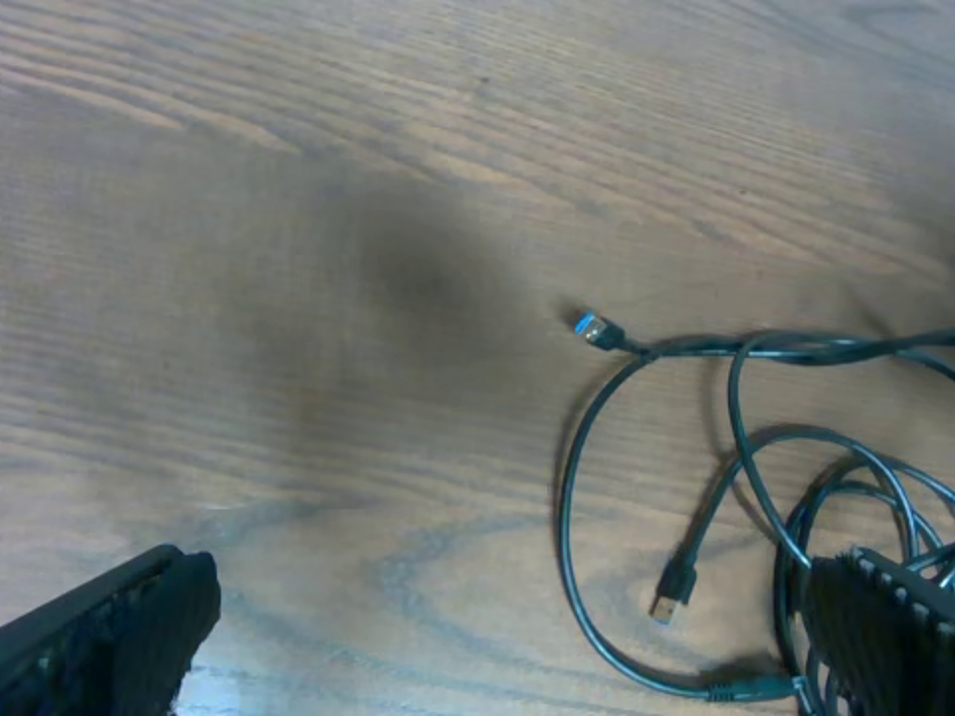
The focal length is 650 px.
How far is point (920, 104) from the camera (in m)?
0.522
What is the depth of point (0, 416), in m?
0.282
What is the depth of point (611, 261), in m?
0.393
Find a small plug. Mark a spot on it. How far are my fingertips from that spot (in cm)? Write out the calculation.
Where the fingertips would meet: pixel (509, 587), depth ≈ 9.5 cm
Small plug: pixel (605, 337), depth ≈ 37.3 cm
Ahead = object depth - fingertip depth = 37.3 - 9.5 = 27.8 cm
Right of the fingertips ≈ 5.3 cm
Down from the fingertips ≈ -4.6 cm
Distance = √(ahead² + right² + down²) = √(27.8² + 5.3² + (-4.6)²) = 28.7 cm
